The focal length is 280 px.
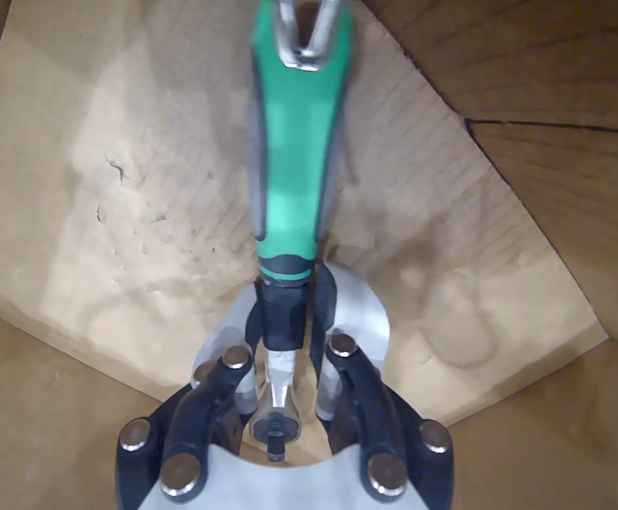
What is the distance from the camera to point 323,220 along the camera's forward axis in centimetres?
10.4

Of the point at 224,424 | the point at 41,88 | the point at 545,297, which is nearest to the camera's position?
the point at 224,424

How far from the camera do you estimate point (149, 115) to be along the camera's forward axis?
10.0cm

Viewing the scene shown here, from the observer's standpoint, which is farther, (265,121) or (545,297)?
(545,297)

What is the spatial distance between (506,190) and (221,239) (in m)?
0.122

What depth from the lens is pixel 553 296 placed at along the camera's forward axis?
0.441ft

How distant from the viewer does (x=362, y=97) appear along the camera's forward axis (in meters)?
0.098

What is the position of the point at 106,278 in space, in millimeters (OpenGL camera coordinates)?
(-103, -13, -133)

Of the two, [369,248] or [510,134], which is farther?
[369,248]

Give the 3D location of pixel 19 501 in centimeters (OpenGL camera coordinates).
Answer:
(-13.1, -11.1, -9.9)

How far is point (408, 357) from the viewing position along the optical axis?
15.4 cm

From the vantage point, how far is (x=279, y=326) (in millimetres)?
113

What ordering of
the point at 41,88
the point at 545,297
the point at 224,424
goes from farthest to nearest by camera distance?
1. the point at 545,297
2. the point at 41,88
3. the point at 224,424

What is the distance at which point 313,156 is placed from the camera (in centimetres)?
9.0

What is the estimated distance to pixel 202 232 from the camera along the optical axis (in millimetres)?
122

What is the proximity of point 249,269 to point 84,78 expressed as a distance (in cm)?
9.7

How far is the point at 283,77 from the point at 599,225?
3.99 inches

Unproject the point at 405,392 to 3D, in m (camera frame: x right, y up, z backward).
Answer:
(0.060, -0.087, -0.168)

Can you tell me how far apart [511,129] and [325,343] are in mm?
85

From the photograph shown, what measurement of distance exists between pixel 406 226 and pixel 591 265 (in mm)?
71

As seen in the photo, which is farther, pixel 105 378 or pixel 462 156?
pixel 105 378

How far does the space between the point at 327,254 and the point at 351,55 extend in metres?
0.076

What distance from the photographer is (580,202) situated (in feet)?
0.256
